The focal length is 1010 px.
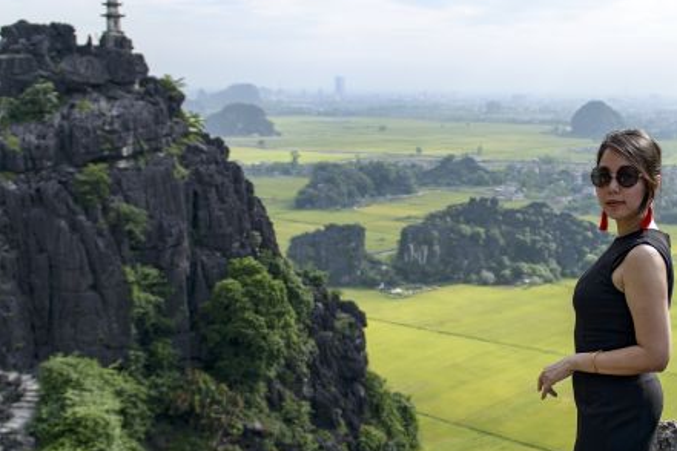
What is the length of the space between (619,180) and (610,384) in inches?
35.8

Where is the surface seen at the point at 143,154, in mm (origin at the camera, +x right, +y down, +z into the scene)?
(-7323, -2661, 40059)

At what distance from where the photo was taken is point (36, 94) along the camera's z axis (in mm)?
40065

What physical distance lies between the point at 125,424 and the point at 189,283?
22.0 feet

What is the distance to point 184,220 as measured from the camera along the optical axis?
40109mm

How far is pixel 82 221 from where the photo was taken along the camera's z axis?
122 ft

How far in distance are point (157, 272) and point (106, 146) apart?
5018 mm

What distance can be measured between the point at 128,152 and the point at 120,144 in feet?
1.38

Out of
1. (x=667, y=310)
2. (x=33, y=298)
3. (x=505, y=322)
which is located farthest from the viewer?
(x=505, y=322)

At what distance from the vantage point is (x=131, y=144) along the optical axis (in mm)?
39784

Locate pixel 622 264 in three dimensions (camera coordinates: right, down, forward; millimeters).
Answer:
(1217, 165, 4232)

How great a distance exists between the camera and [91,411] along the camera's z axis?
33019 mm

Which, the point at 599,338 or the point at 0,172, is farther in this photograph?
the point at 0,172

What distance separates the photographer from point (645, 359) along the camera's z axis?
415 cm

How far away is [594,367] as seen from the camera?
14.0 ft

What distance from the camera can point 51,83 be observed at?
41.1m

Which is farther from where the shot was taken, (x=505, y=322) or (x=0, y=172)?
(x=505, y=322)

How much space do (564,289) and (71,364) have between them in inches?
1973

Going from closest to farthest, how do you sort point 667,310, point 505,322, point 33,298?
point 667,310
point 33,298
point 505,322

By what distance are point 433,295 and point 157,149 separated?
39468mm

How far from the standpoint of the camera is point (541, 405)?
151 feet

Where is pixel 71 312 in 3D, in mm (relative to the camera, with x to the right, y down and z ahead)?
(-9319, 3112, 36976)

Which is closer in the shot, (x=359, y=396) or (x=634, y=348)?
(x=634, y=348)
